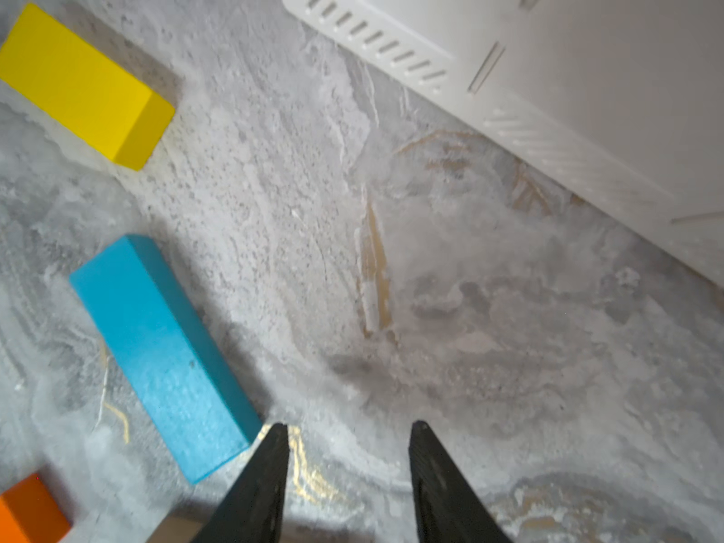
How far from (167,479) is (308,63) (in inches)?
6.99

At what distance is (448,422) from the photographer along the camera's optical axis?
0.128 metres

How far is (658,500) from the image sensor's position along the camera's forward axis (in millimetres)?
127

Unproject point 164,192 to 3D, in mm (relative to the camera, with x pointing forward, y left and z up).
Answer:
(128, 85, 32)

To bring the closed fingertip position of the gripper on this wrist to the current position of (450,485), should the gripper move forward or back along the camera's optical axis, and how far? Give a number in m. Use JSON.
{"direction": "back", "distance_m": 0.027}

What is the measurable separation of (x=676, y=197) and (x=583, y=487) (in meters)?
0.110

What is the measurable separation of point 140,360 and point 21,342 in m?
0.069

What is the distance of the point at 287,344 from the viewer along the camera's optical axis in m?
0.129

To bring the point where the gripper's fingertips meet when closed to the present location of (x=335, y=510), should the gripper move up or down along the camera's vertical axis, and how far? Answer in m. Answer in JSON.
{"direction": "down", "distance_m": 0.045}

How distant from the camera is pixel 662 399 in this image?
12.6 centimetres

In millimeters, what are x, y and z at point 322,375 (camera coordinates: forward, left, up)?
(129, 17, -41)

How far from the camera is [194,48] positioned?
12.6 centimetres

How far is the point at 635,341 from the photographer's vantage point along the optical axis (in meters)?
0.126

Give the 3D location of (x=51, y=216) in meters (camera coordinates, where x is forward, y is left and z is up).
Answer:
(0.129, 0.137, 0.023)

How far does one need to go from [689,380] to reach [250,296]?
18.1 cm

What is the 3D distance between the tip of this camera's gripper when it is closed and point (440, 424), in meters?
0.048

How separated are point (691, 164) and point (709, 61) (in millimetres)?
35

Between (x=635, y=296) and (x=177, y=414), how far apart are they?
0.608ft

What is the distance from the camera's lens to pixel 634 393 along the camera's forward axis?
127 mm

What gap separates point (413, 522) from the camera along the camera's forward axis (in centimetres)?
12.9

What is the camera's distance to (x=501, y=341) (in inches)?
5.00

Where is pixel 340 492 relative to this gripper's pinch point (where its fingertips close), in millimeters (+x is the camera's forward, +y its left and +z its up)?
(33, 7, -37)
